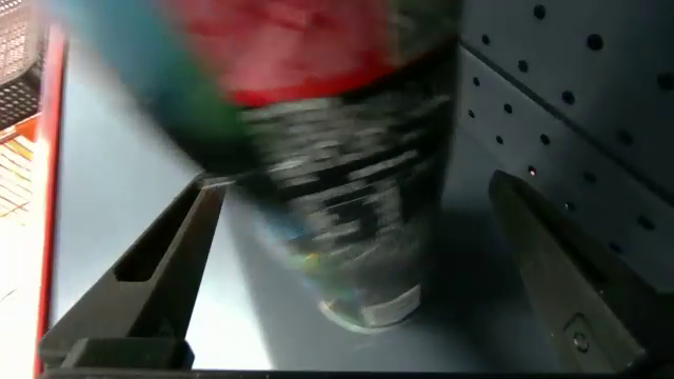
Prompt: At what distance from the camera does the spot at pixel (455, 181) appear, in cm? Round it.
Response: 20

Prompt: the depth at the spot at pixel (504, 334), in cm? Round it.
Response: 16

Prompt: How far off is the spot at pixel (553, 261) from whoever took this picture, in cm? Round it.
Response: 9

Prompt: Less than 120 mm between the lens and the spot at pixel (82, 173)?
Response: no

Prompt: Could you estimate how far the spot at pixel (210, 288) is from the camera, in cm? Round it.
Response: 20

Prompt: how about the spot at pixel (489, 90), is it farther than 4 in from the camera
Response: yes

